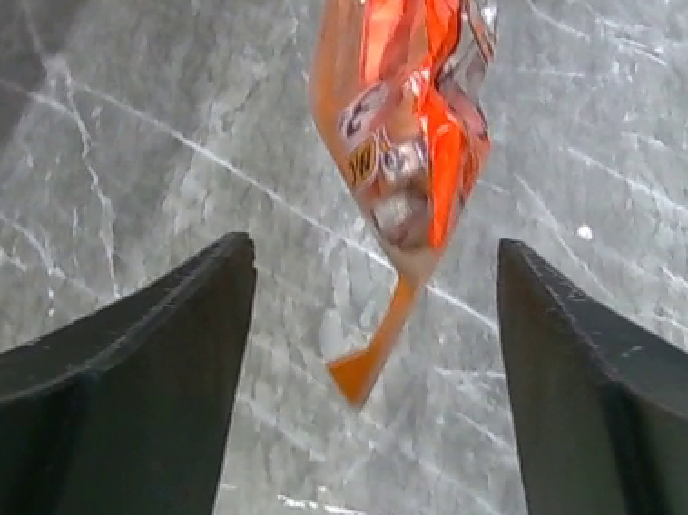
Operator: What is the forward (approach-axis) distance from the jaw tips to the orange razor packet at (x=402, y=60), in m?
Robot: 0.019
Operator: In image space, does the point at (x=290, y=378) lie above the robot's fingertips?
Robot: no
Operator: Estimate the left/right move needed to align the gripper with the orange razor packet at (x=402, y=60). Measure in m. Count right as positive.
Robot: 0.006
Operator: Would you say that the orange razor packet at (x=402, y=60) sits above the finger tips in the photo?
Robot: yes
